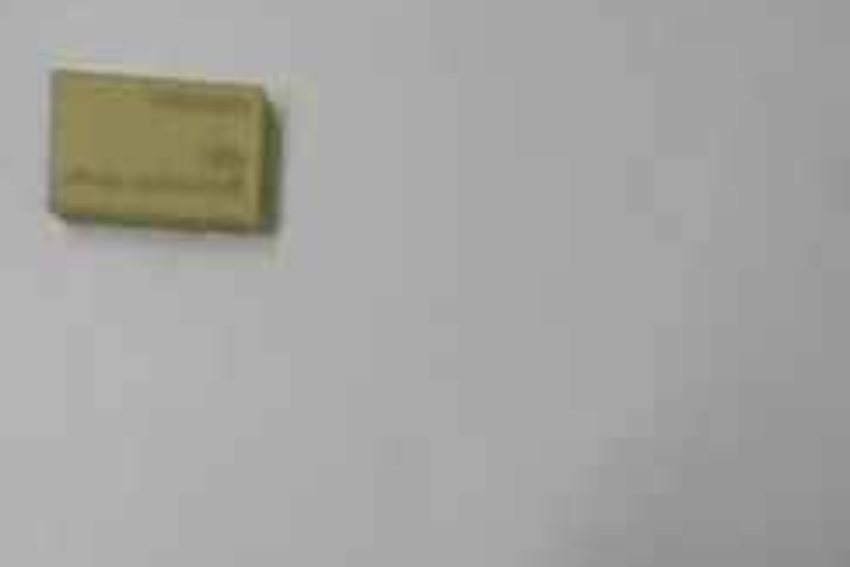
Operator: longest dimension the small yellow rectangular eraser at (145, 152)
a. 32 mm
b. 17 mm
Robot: a
